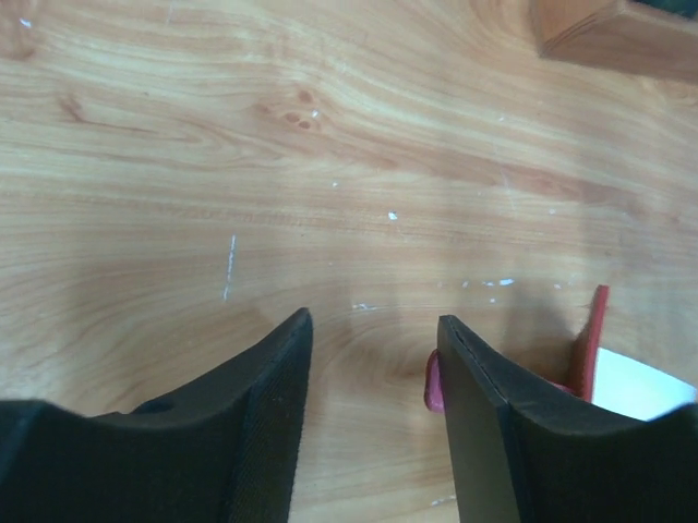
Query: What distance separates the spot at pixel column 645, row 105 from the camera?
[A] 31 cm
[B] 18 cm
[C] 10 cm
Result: A
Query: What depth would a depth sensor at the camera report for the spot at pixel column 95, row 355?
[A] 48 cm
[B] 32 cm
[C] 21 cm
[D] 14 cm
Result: D
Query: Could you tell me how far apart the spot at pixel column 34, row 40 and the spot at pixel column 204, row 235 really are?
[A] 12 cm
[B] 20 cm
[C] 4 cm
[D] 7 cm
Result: D
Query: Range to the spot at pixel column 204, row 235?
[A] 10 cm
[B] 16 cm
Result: B
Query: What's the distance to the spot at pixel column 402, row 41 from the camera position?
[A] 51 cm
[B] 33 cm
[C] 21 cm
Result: C
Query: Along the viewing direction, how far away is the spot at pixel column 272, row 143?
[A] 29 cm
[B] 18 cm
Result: B
